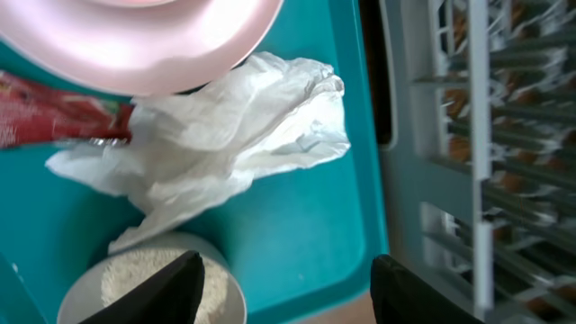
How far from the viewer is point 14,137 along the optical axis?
17.2 centimetres

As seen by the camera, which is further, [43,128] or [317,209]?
[317,209]

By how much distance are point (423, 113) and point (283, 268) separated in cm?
17.6

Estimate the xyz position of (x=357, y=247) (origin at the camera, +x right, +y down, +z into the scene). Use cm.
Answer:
(6.5, 8.0, 27.9)

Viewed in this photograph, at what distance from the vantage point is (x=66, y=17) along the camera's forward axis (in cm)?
16.7

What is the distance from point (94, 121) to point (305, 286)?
22.2 centimetres

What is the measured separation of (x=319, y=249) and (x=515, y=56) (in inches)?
9.47

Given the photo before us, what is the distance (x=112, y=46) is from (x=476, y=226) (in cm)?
24.8

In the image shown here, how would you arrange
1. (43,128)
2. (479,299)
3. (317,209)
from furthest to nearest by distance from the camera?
(317,209)
(479,299)
(43,128)

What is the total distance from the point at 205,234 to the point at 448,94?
0.204m

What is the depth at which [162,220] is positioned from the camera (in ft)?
0.648

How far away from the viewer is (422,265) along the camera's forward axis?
0.239m

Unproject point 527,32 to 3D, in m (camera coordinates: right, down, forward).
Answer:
(0.205, -0.112, 0.248)

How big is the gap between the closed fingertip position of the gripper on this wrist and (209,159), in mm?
124

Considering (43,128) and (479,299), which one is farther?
(479,299)

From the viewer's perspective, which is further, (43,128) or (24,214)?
(24,214)

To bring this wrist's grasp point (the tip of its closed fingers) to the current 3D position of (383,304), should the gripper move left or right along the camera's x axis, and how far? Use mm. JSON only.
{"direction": "right", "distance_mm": 29}

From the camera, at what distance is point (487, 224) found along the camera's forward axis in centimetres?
17.9

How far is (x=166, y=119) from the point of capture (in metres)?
0.192

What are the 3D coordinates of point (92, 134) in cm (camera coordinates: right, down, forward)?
(-12.5, -1.8, 18.3)

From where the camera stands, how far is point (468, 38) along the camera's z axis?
0.143 meters

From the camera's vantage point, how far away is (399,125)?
215 millimetres

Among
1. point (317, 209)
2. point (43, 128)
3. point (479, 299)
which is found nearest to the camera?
point (43, 128)

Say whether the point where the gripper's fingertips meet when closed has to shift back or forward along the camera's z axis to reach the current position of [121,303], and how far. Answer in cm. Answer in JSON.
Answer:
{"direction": "back", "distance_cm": 3.5}

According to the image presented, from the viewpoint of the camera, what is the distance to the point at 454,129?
18.1cm

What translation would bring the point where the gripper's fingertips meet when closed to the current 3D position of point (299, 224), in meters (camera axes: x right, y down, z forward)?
(0.009, 0.020, 0.163)

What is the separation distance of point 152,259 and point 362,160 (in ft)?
0.586
